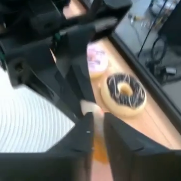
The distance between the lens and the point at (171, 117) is 0.30 meters.
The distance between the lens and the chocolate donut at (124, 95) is 0.27 meters.
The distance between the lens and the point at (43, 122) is 0.23 meters.
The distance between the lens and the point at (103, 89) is 0.28 meters.
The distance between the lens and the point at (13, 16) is 0.11 meters.
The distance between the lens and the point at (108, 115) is 0.10 meters.
